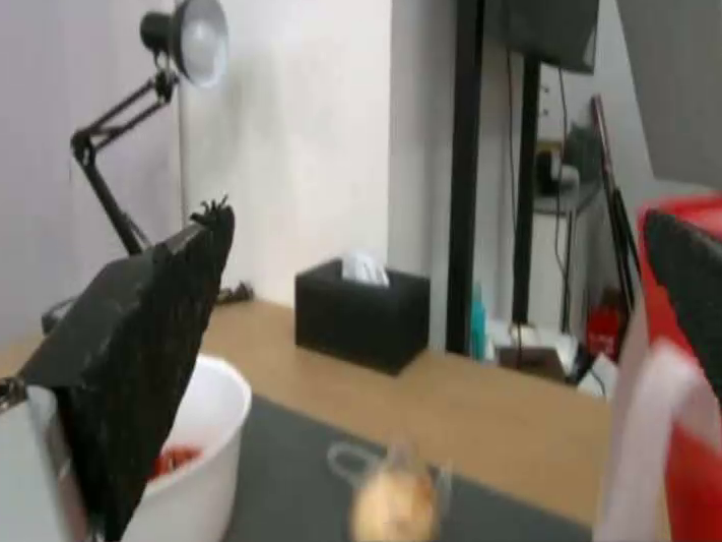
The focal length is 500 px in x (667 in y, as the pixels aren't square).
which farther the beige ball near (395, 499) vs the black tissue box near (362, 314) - the black tissue box
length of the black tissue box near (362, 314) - 23.5 cm
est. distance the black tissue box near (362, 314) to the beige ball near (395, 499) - 36.0 cm
